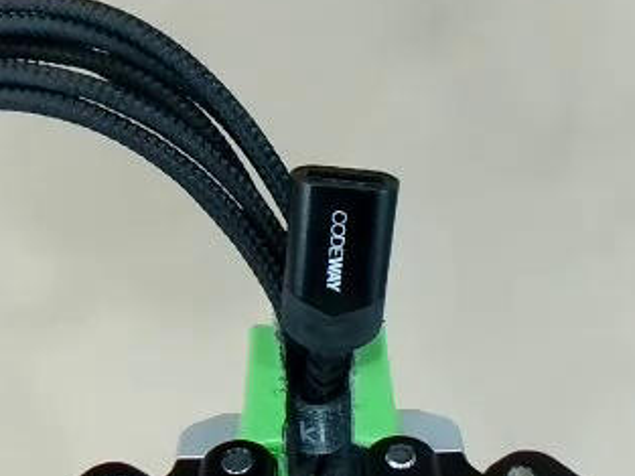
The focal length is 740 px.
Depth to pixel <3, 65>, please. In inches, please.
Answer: Approximately 5.4 inches
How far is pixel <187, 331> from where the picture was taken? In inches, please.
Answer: Approximately 13.8 inches
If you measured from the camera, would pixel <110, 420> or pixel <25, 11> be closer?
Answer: Pixel <25, 11>
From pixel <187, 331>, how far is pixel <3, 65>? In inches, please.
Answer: Approximately 9.0 inches
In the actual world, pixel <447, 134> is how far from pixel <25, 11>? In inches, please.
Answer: Approximately 9.8 inches
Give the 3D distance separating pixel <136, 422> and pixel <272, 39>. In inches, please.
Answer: Approximately 7.8 inches
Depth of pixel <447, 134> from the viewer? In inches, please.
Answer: Approximately 13.9 inches
